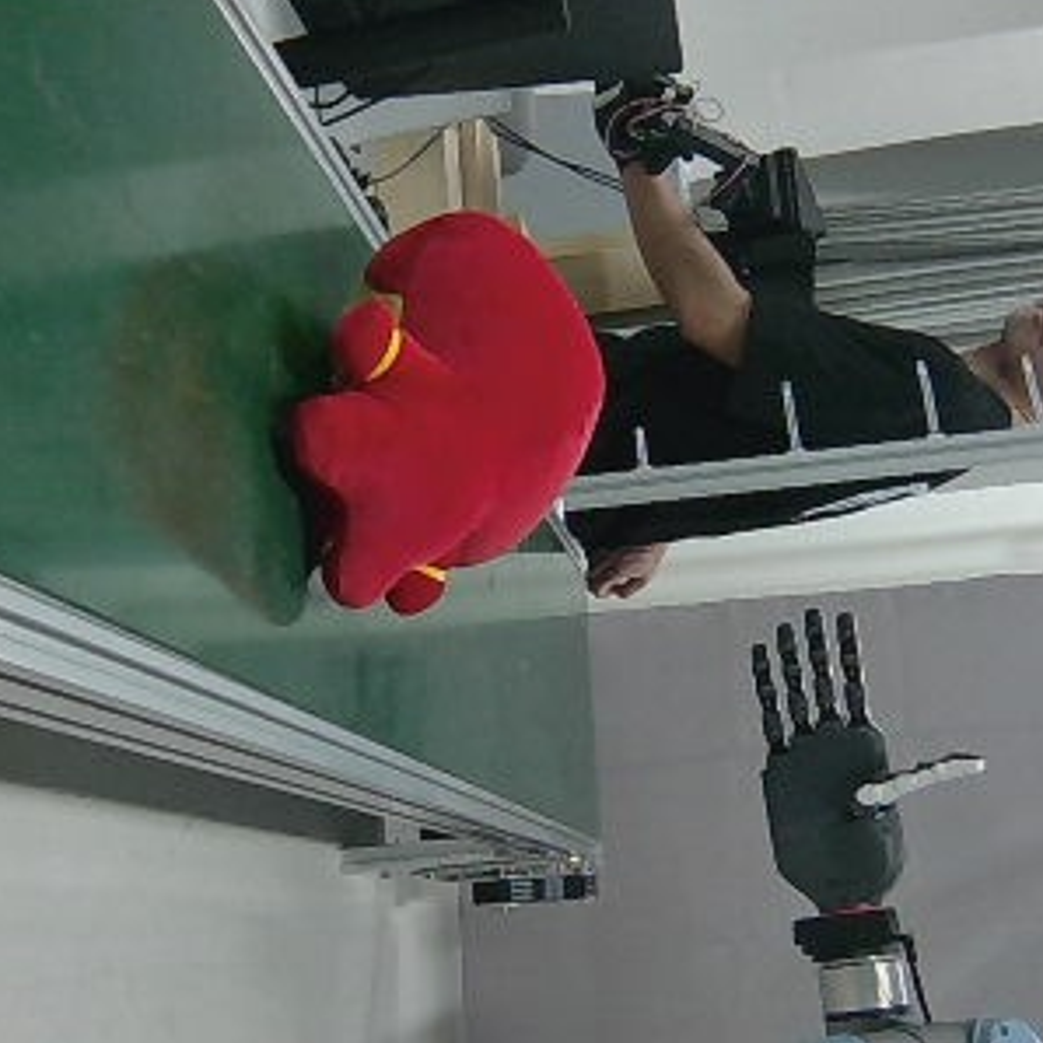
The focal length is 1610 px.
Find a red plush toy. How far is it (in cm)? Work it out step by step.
Position in the image: (449, 442)
Endpoints: (351, 608), (532, 245)
Size in pixels = √((532 − 351)² + (608 − 245)²) = 406 px
Real size ≈ 17.6 cm
Depth = focal length × real size / size in pixels = 1610 × 17.6 / 406 = 69.8 cm
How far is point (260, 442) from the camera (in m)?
0.595
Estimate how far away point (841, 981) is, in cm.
135.5
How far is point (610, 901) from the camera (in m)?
1.758
